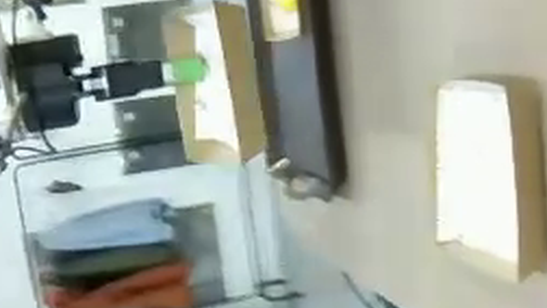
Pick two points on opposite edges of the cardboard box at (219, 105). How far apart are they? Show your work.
True size ~ 14.1 cm
Edges: (201, 4), (230, 162)
Size in the image = sqrt((230 - 201)**2 + (162 - 4)**2) = 161 px
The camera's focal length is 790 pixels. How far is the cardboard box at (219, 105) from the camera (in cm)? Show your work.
Distance = focal length * true size / size in the image = 790 * 14.1 / 161 = 69.2 cm
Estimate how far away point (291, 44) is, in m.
1.01
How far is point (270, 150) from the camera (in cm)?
120.4
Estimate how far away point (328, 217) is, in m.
1.02
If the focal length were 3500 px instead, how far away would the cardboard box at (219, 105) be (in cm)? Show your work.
Distance = focal length * true size / size in the image = 3500 * 14.1 / 161 = 306.5 cm
